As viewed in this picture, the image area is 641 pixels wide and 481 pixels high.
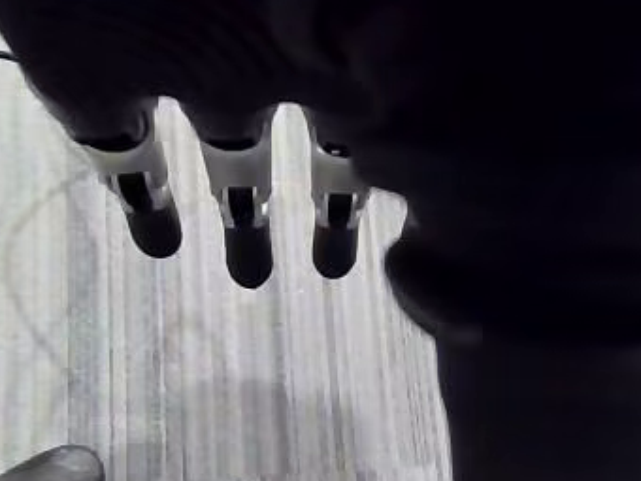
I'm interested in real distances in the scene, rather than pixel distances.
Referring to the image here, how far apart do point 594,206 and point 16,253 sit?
2.001ft

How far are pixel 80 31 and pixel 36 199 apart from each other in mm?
568

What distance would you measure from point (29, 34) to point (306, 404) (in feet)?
1.88

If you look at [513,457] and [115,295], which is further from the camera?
[115,295]

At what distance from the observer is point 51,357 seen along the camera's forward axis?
54.7cm

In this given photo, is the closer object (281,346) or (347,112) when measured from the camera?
(347,112)

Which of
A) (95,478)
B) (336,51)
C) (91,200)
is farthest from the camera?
(91,200)

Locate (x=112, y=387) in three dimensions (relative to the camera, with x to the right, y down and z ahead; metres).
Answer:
(-0.211, 0.149, 0.556)

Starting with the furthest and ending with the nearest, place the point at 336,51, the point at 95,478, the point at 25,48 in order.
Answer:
the point at 95,478
the point at 25,48
the point at 336,51

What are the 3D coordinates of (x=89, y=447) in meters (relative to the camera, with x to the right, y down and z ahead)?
(-0.227, 0.202, 0.529)

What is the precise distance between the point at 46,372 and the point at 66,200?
0.18m

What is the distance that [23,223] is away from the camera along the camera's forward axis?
0.58m

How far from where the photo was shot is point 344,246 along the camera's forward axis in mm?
192

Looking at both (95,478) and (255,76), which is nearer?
(255,76)

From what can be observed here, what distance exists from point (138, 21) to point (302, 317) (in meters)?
0.58

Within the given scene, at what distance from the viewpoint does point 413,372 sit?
680 mm

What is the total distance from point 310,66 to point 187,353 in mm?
557

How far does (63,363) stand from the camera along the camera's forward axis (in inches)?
21.63

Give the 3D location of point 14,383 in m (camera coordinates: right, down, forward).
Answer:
(-0.295, 0.138, 0.529)

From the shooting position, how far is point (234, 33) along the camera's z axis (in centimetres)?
7.7

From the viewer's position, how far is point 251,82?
0.09 meters

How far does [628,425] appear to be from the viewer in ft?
0.20

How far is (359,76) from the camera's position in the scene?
0.07m
